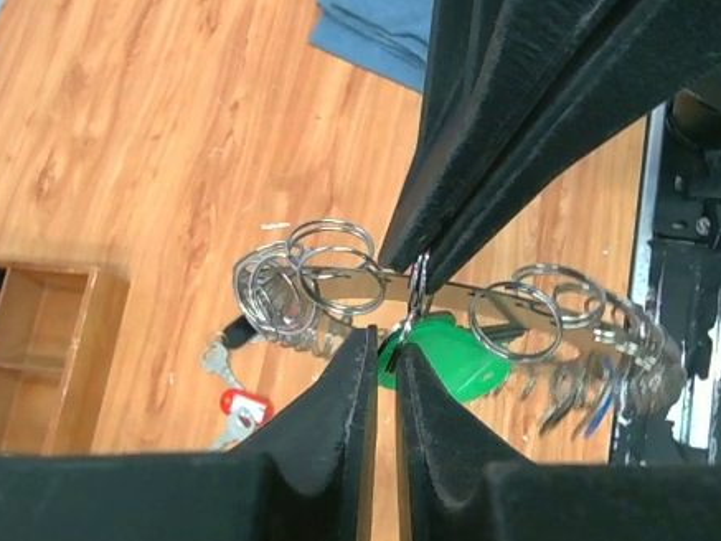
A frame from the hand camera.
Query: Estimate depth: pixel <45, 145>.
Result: The camera sees pixel <45, 145> at a depth of 666 millimeters.
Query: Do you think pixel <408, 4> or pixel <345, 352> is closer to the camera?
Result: Measured from the camera, the closer of pixel <408, 4> and pixel <345, 352> is pixel <345, 352>.
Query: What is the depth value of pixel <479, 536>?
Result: Pixel <479, 536> sits 33 millimeters from the camera.
